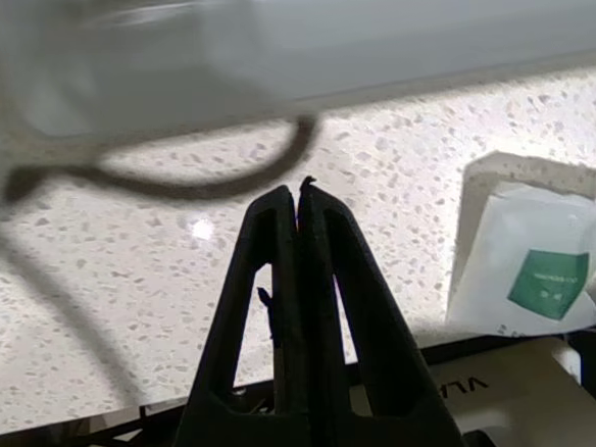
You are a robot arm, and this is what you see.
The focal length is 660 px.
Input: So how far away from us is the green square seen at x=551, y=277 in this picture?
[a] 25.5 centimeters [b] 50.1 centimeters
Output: a
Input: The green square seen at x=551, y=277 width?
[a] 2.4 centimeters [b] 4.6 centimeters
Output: a
